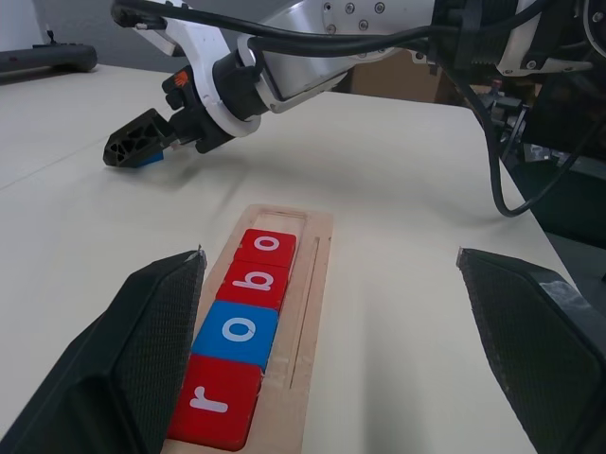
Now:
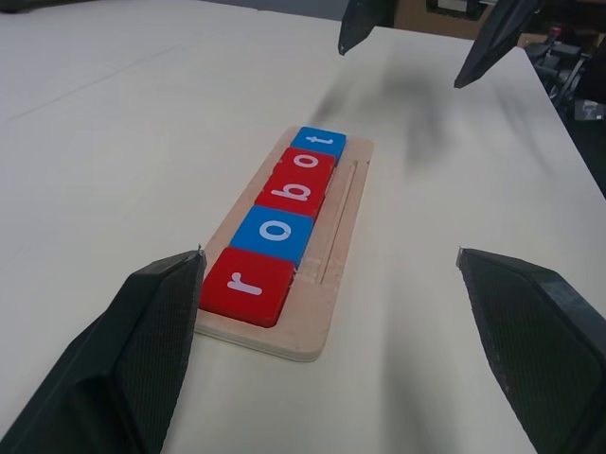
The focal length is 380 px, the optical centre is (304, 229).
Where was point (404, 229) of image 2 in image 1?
[371, 309]
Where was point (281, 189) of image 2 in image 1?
[243, 279]
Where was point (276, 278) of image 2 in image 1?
[243, 388]
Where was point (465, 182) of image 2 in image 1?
[425, 250]
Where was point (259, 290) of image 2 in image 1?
[225, 406]
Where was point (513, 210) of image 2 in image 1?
hidden
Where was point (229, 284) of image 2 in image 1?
[192, 402]
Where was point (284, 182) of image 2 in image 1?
[246, 270]
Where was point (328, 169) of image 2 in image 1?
[289, 251]
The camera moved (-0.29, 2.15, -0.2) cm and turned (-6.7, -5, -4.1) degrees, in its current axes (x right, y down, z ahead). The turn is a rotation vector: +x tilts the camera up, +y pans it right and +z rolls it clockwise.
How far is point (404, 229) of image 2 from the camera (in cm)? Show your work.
In image 1: (371, 309)
Lens distortion: small
Without the rotation = (371, 309) rotated by (6.7, 5, 4.1) degrees = (400, 270)
Parallax in y = 270 - 229 = 41 px
Pixels from centre = 270 - 229 = 41 px
Depth = (focal length · move down - pixels from centre · move ahead) / parallax = (380 · 2.15 - 41 · (-0.2)) / 41 = (817 - (-8.2)) / 41 = 825.2 / 41 = 20.1 cm
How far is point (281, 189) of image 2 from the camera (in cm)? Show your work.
In image 1: (243, 279)
Lens distortion: small
Without the rotation = (243, 279) rotated by (6.7, 5, 4.1) degrees = (275, 231)
Parallax in y = 231 - 189 = 42 px
Pixels from centre = 231 - 229 = 2 px
Depth = (focal length · move down - pixels from centre · move ahead) / parallax = (380 · 2.15 - 2 · (-0.2)) / 42 = (817 - (-0.4)) / 42 = 817.4 / 42 = 19.5 cm
